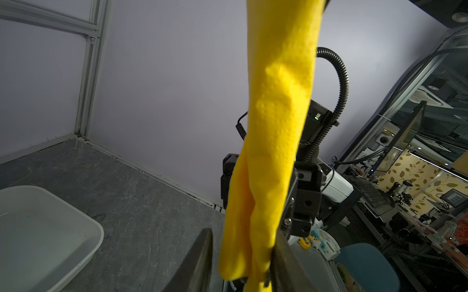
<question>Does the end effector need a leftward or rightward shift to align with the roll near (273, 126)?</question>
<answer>right</answer>
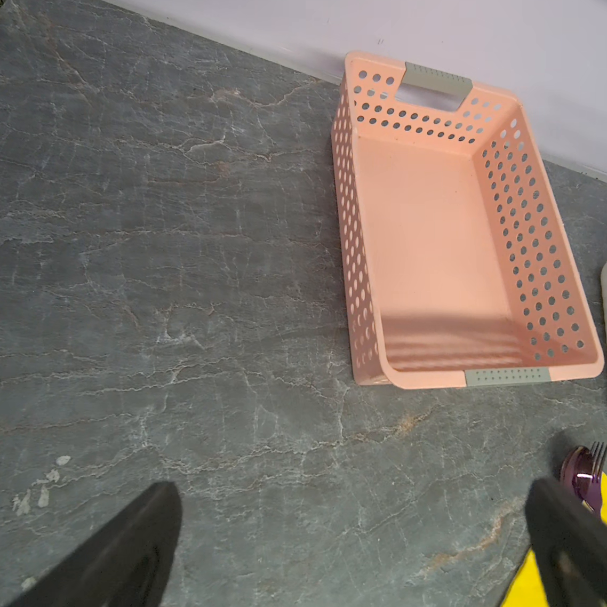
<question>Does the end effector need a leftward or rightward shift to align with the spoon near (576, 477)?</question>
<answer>right</answer>
